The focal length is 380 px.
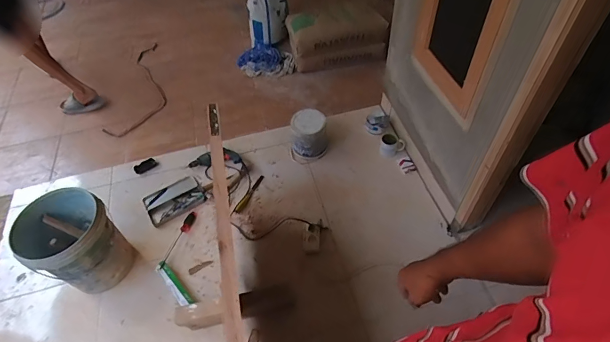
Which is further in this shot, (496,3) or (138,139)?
(138,139)

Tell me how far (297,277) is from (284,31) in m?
1.688

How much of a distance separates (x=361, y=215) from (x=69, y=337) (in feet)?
4.181

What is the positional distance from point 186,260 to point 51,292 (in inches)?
22.54

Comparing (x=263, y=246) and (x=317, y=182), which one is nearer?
(x=263, y=246)

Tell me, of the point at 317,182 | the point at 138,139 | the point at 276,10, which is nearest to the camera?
the point at 317,182

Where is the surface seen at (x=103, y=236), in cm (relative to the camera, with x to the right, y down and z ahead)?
(-77.6, 25.3, 144.7)

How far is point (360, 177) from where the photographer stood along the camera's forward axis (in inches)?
71.71

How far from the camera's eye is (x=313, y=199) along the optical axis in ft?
5.710

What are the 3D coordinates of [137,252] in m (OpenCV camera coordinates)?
(-0.739, 0.357, 1.652)

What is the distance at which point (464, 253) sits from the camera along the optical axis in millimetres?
532

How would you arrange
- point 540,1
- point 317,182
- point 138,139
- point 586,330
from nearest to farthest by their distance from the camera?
1. point 586,330
2. point 540,1
3. point 317,182
4. point 138,139

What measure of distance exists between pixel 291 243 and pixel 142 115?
1509 millimetres

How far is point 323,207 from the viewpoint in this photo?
5.611 ft

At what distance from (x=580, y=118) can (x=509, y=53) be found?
0.574 metres

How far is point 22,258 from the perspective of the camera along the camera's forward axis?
49.57 inches

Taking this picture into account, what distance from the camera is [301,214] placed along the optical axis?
170.1 cm

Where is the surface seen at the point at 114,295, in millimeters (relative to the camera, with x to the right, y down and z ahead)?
(-785, 514, 1543)

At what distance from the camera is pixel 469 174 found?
1.480 m

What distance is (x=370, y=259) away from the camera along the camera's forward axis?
1.567 metres

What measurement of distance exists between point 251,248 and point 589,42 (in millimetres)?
1391

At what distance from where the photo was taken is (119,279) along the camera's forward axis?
156.6 centimetres

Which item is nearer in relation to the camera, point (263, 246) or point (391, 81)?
point (263, 246)
